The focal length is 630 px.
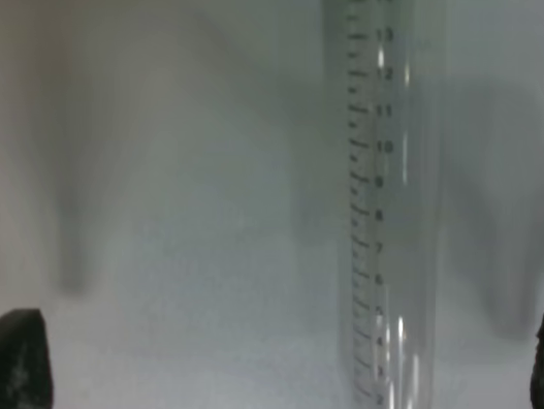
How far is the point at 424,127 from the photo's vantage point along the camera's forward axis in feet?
0.414

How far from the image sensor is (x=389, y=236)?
0.431ft

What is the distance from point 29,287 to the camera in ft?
0.456

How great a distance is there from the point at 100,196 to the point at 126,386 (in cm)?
4.4

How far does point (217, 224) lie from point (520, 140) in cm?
6.4

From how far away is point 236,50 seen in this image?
0.125 m

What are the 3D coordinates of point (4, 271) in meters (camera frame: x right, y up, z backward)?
(-0.058, -0.014, -0.138)

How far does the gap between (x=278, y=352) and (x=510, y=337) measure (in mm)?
51

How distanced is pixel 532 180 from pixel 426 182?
21mm

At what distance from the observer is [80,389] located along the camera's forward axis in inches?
5.67

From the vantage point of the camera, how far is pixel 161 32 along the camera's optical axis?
4.93 inches

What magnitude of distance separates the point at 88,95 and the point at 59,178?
19 millimetres

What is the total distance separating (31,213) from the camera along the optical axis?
0.135 metres

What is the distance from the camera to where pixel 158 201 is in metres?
0.133

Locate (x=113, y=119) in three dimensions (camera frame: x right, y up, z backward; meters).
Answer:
(-0.033, 0.018, -0.130)

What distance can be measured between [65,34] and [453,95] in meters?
0.078

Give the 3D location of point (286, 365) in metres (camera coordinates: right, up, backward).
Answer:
(0.003, -0.035, -0.140)

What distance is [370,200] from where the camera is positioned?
0.130 metres
